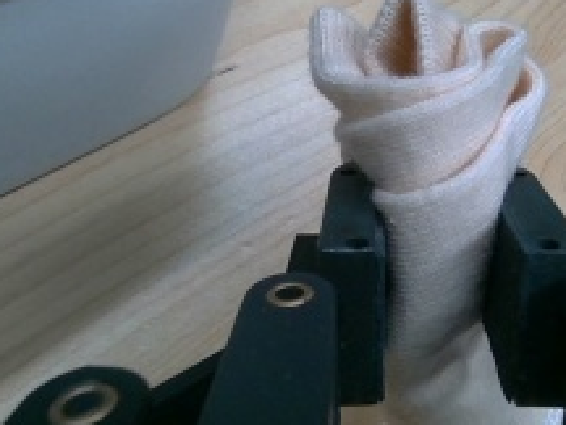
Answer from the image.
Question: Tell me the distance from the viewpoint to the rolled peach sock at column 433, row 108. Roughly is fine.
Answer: ~7 cm

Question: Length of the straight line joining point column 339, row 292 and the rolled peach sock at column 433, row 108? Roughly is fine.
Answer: ~3 cm

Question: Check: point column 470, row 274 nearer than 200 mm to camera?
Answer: yes

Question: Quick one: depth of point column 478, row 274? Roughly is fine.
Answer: ~9 cm

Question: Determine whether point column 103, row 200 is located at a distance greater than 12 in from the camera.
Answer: no

